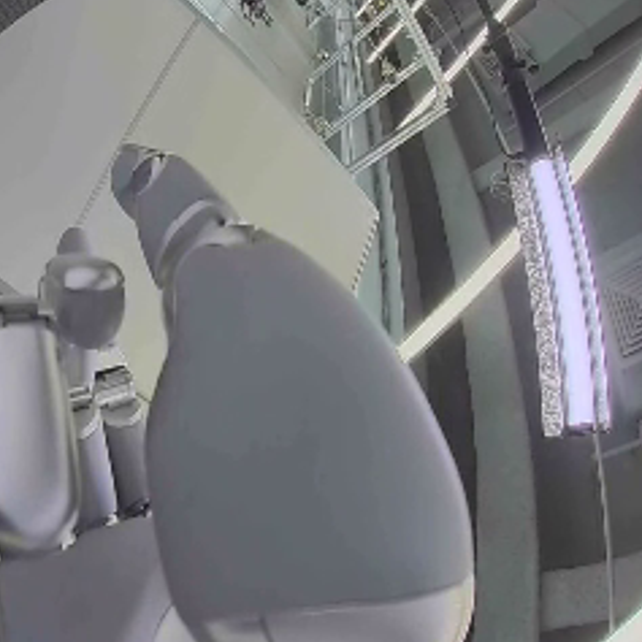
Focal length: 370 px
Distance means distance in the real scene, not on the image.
The distance of the point at <445, 277> from the point at <283, 117> is about six feet.
From where the picture was taken, the point at <445, 253> is about nine feet away.
Along the optical axis, the point at <475, 185> is offset behind the point at <315, 226> by five feet.
